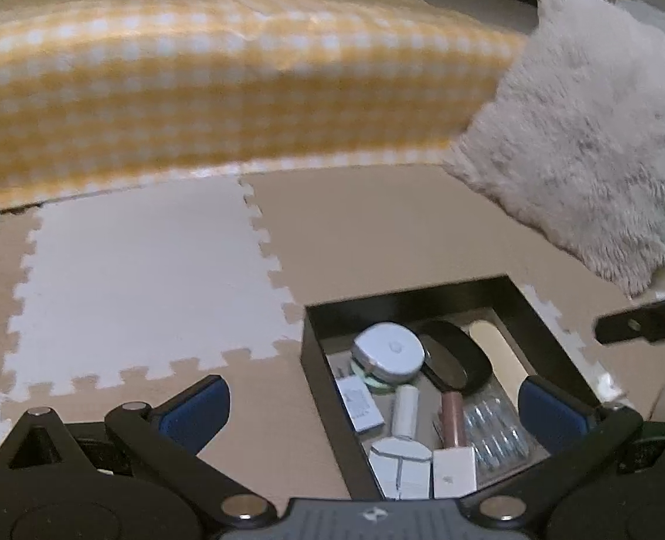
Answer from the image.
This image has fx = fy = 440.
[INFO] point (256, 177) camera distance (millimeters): 587
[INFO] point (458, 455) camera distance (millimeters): 285
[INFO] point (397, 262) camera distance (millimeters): 493
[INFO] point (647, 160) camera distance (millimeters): 434
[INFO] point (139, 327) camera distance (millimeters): 381
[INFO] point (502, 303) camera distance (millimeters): 399
